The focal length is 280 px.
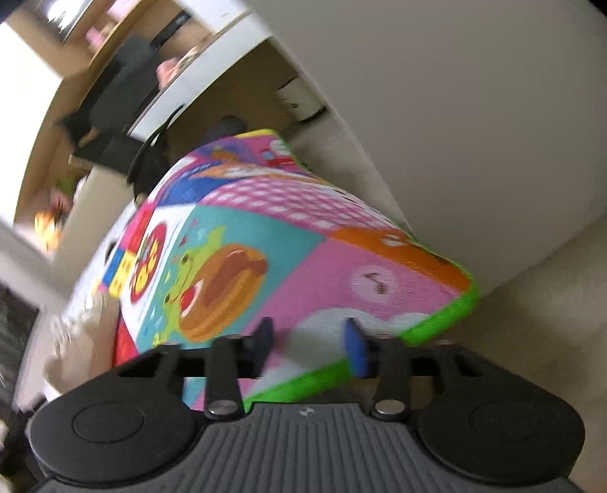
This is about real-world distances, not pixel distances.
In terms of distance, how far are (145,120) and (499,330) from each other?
1.65 metres

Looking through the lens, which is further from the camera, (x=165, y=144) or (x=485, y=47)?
(x=165, y=144)

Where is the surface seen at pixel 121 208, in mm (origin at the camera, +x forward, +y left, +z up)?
(1391, 1080, 307)

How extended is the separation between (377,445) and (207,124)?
1.85m

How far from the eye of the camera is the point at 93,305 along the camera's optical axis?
0.33m

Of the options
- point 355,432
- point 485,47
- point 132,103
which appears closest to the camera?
point 355,432

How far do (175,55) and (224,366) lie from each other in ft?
6.59

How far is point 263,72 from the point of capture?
141.1 centimetres

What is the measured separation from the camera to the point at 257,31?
950 millimetres

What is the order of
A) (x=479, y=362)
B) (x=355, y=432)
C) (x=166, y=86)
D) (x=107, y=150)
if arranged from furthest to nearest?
(x=166, y=86) → (x=107, y=150) → (x=479, y=362) → (x=355, y=432)

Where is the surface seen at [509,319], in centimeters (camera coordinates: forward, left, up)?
(42.0, -38.0, -10.9)

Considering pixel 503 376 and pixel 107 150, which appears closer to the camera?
pixel 503 376

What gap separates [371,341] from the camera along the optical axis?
0.10 meters

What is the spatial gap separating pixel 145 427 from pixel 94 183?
1769mm

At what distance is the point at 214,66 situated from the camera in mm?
1053

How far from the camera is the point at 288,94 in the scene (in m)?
1.49

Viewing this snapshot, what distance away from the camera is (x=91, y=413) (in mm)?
44

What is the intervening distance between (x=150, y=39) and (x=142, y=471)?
2071mm

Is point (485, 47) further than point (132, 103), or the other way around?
point (132, 103)

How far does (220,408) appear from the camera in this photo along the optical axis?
0.186 ft

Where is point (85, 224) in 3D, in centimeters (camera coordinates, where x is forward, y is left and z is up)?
(143.8, 144.5, 23.7)

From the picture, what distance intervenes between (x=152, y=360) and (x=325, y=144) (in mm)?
1425

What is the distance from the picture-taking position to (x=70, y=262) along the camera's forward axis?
164.7 centimetres
